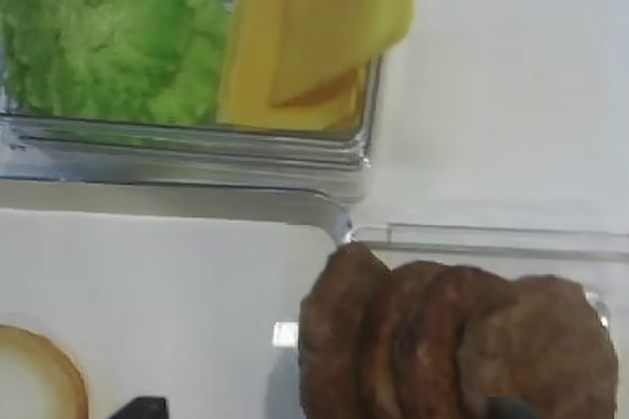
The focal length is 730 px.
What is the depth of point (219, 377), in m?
0.377
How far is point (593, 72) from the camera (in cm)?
39.4
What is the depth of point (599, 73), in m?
0.393
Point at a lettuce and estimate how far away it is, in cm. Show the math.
Location: (103, 42)
Endpoints: (2, 45), (222, 45)
Span in the image = 222 − 2 = 220 px
Real span ≈ 11.1 cm
Distance from the camera = focal length × real span / span in the image = 730 × 11.1 / 220 = 36.8 cm
